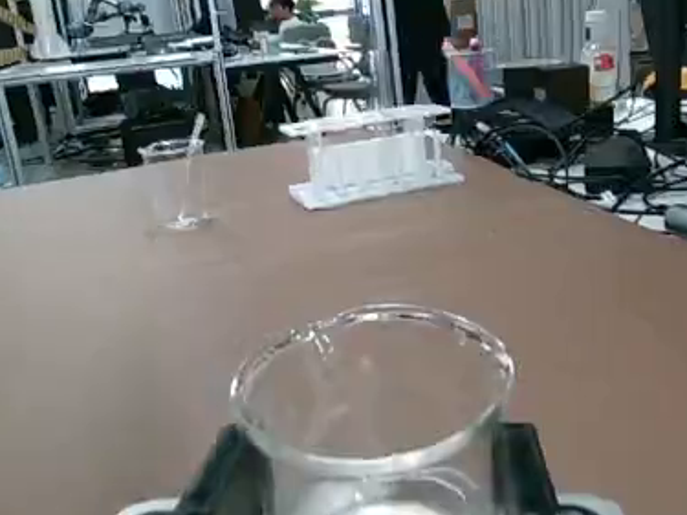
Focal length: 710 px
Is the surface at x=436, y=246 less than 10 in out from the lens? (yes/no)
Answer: no
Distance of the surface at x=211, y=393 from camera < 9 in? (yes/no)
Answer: no
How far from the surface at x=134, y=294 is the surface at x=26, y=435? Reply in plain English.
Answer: Straight-line distance, the surface at x=26, y=435 to the surface at x=134, y=294: 8.8 in.
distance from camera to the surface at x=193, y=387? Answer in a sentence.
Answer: The surface at x=193, y=387 has a depth from the camera of 20.1 in.
